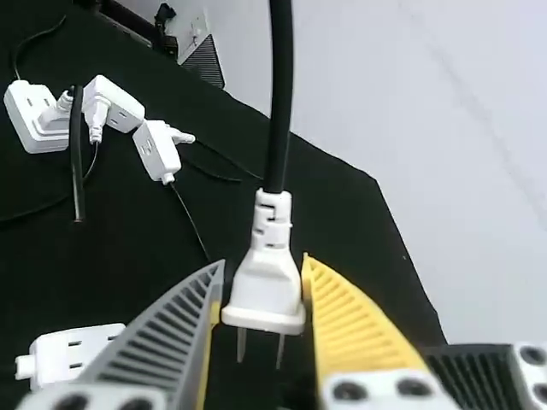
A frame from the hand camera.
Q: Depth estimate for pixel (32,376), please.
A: That's 20.4 centimetres.
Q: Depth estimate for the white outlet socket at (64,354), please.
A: That's 21.1 centimetres.
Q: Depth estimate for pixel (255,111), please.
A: That's 56.7 centimetres.
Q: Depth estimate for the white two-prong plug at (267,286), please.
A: That's 11.0 centimetres.
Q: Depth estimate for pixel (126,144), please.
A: That's 34.8 centimetres.
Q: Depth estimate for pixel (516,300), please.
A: That's 65.7 centimetres.
